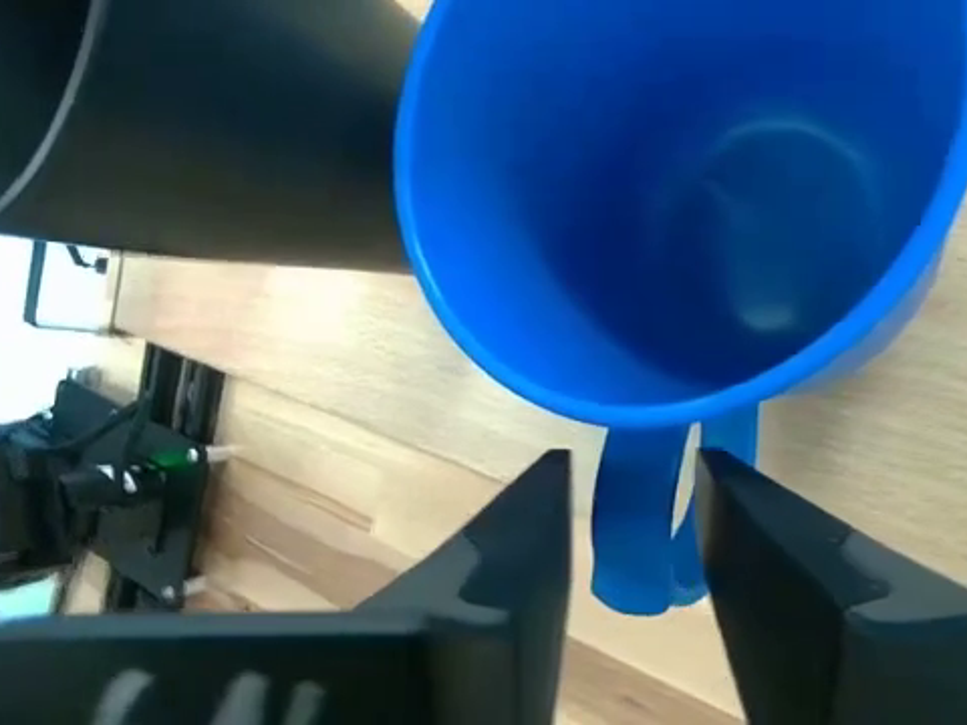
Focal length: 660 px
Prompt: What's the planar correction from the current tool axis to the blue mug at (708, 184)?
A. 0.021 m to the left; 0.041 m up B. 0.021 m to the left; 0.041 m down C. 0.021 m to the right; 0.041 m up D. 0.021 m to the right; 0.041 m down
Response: C

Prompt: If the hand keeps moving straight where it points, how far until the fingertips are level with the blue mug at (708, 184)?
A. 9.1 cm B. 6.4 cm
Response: B

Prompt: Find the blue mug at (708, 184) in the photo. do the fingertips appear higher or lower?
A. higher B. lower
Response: B

